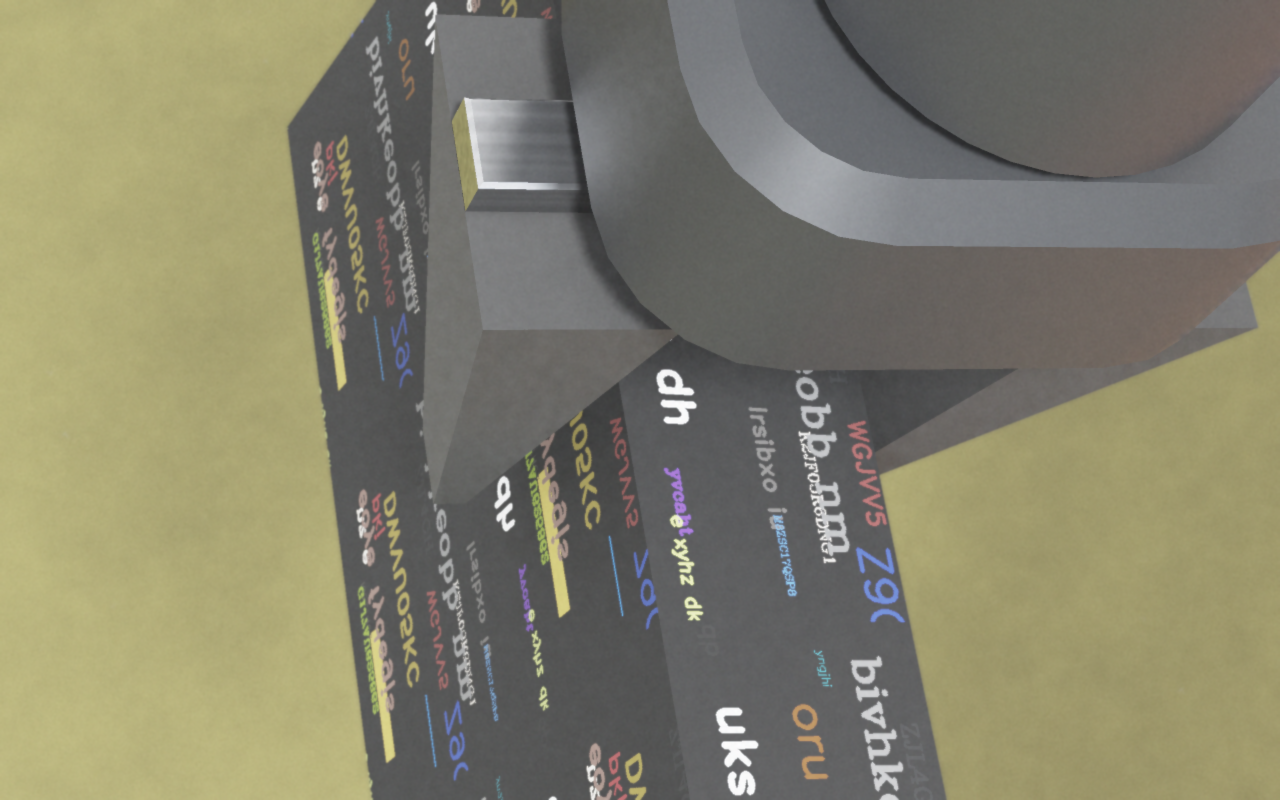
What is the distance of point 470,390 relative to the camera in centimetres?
31.7

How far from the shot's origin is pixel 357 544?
1.410 ft

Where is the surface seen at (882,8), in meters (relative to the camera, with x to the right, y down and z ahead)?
(0.022, -0.036, 0.260)

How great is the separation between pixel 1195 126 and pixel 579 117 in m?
0.066

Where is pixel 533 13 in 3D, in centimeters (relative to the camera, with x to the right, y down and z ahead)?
(-1.4, -5.2, 38.4)

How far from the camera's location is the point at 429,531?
16.00 inches

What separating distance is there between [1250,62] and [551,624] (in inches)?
5.79

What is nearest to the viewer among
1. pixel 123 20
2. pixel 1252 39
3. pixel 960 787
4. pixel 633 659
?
pixel 1252 39

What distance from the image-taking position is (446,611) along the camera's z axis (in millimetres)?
400

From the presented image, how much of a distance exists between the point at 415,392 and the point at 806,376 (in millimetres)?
69

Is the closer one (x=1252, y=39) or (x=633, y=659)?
(x=1252, y=39)

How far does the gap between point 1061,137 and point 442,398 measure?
10.8 centimetres

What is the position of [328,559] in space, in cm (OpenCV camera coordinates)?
(-18.6, 9.5, 169.3)

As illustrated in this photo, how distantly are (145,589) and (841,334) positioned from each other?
4.710 feet

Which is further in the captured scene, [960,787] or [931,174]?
[960,787]

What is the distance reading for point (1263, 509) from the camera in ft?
5.625

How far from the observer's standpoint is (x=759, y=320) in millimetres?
281

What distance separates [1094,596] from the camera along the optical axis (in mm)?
1674

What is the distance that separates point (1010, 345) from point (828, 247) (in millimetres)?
35

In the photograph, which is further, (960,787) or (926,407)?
(960,787)

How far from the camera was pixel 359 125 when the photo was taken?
1.433 ft

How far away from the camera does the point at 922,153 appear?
10.49 inches

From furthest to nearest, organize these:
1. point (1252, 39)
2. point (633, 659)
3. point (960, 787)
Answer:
point (960, 787) > point (633, 659) > point (1252, 39)
